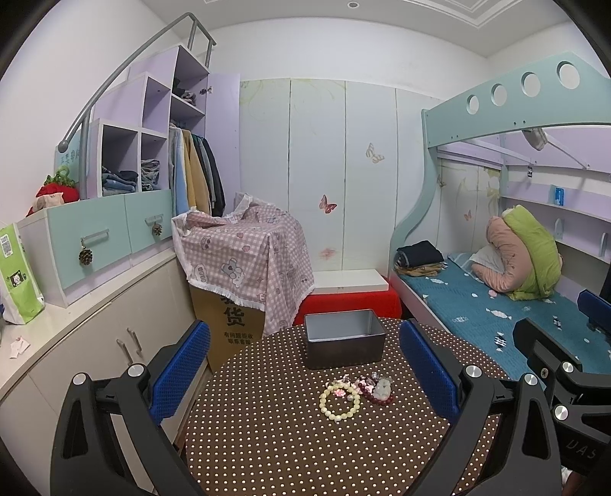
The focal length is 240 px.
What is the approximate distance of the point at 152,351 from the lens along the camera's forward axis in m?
0.703

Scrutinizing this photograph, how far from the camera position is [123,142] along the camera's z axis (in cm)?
71.9

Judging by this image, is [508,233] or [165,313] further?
[508,233]

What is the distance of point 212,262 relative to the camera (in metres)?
0.981

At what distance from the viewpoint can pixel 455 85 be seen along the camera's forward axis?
1.371 m

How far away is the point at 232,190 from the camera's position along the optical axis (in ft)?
5.076

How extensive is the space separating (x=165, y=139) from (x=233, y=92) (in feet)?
2.364

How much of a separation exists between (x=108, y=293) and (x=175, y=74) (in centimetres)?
151.1

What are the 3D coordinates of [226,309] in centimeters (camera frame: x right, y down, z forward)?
(-38.6, 25.7, 107.3)

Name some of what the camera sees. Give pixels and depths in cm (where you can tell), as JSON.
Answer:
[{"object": "open dark metal box", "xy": [344, 340], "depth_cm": 38.4}, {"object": "dark red bead bracelet", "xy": [378, 392]}, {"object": "cream bead bracelet", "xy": [339, 401]}, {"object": "round table", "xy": [268, 439], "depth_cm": 25.3}]

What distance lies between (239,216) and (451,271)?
1593 millimetres

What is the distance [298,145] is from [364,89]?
695 millimetres

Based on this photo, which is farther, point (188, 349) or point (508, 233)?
point (508, 233)

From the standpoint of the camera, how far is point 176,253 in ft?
3.147

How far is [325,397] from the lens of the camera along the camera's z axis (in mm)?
327

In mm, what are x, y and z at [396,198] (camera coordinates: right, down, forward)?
(674, -432, 1661)

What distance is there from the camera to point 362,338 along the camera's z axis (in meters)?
0.387

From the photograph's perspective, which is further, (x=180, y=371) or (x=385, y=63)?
(x=385, y=63)
